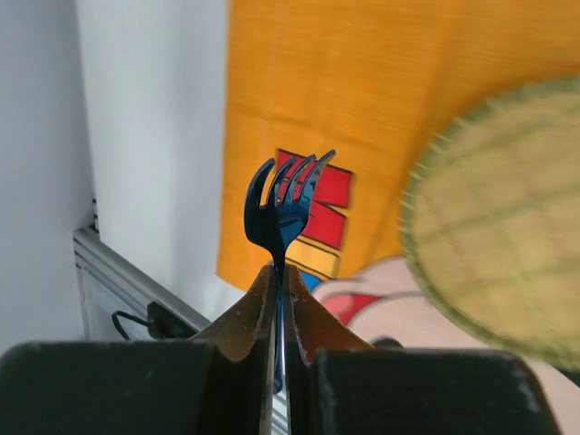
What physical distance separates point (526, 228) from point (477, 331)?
8.0cm

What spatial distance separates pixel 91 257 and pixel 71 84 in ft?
0.910

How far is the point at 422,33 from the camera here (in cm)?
22.1

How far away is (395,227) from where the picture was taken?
0.278m

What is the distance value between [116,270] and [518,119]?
566mm

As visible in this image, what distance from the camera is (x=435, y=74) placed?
22.5cm

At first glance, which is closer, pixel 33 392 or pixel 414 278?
pixel 33 392

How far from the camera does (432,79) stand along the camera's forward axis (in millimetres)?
227

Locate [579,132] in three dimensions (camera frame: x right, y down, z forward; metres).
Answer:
(0.153, -0.045, 0.188)

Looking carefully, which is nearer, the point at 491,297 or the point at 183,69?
the point at 491,297

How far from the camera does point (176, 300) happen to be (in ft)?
1.658

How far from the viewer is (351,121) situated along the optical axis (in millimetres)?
267

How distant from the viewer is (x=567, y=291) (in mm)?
220

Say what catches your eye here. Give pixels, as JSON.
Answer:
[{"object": "dark blue fork", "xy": [285, 204]}]

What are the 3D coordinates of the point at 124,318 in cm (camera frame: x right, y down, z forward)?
(-28.3, 17.3, 60.6)

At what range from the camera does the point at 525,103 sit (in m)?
0.192

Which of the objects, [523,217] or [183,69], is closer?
[523,217]

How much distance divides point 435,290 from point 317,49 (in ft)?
0.641
